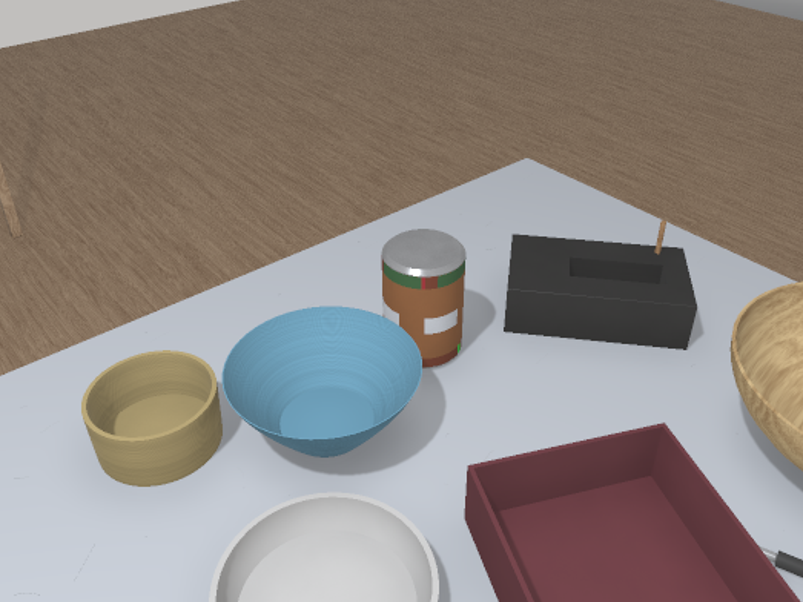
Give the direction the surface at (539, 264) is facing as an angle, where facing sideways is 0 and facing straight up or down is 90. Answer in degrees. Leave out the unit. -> 90
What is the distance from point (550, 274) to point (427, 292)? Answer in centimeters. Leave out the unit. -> 15
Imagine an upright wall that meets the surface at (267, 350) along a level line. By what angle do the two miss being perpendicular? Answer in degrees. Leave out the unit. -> 58
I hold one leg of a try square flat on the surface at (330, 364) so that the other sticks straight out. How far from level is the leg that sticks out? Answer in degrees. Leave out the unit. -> 36
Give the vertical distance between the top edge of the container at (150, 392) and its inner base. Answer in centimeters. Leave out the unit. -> 4
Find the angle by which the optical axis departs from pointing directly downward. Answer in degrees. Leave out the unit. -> 54
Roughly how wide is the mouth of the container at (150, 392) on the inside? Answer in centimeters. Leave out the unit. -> 10
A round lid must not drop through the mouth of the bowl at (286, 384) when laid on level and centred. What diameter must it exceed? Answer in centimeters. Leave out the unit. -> 16
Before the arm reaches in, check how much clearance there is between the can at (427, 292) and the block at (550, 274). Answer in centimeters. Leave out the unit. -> 5
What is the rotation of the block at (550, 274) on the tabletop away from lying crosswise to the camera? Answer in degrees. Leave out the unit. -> 9
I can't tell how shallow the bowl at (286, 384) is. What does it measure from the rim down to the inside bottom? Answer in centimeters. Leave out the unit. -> 6
